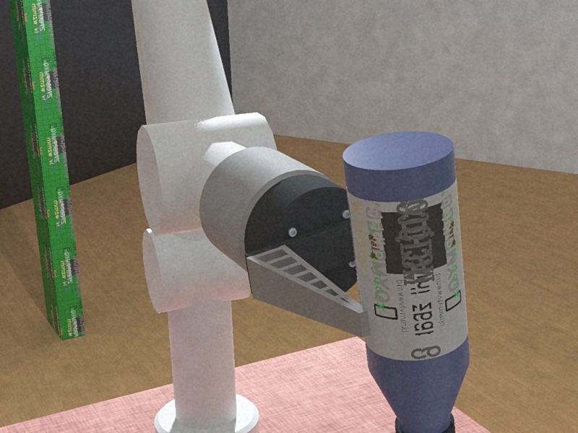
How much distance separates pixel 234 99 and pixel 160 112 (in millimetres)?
4388

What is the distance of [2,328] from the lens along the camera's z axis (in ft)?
9.441

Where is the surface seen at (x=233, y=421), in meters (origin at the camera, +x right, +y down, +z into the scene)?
(-0.052, 0.191, 0.943)

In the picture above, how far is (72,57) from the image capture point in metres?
4.147

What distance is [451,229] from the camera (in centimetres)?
45.2

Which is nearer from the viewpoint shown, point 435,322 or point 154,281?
point 435,322

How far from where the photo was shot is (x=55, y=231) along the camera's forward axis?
269.3cm

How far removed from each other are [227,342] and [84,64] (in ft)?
11.359

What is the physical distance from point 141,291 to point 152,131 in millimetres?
2483

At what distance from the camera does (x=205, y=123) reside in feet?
2.221

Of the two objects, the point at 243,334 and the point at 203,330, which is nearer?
the point at 203,330

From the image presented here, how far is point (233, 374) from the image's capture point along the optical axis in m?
0.940

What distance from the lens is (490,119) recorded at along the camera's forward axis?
4.306 metres

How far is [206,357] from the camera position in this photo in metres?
0.909

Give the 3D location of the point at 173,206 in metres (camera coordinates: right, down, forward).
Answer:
(-0.075, -0.007, 0.656)

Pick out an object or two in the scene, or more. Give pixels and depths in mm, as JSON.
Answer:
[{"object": "bottle", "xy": [410, 273], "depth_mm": 450}]

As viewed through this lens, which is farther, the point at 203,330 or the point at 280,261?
the point at 203,330

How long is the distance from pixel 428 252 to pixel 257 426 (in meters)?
0.542
